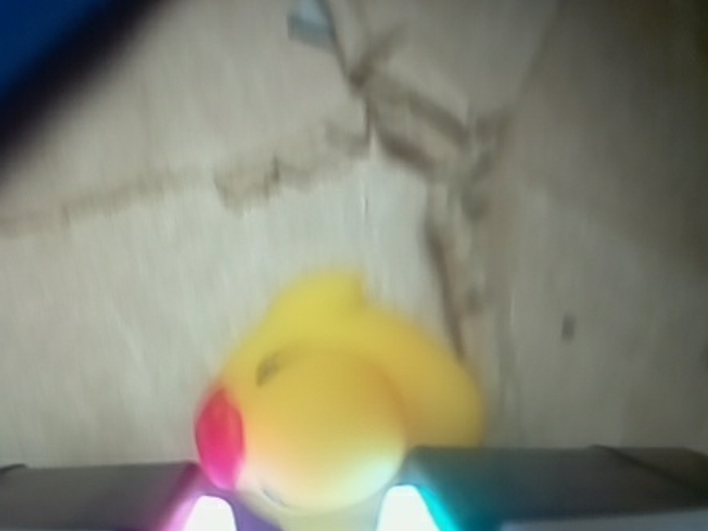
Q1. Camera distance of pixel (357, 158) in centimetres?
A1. 8.1 centimetres

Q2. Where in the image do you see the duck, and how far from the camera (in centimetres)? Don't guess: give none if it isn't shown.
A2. (333, 417), 7.2 centimetres

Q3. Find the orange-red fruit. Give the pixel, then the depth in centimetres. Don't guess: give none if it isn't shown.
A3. none

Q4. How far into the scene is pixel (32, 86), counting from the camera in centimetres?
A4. 8.2 centimetres

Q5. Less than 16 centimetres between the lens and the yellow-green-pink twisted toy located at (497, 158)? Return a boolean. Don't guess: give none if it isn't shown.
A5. none

